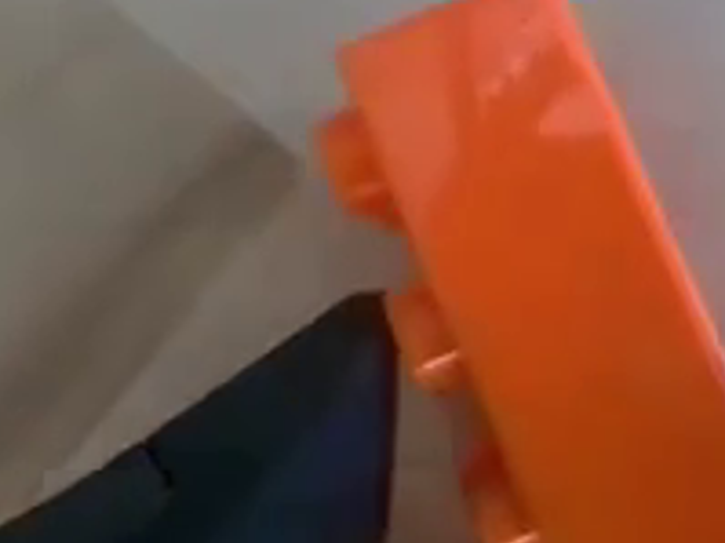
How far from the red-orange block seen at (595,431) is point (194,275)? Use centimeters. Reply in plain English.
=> Straight-line distance, point (194,275) to the red-orange block seen at (595,431): 5.4 cm.
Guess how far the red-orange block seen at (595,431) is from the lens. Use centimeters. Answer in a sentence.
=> The camera is separated from the red-orange block seen at (595,431) by 8.8 cm.
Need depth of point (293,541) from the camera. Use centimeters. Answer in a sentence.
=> From the lens, point (293,541) is about 7.8 cm away.
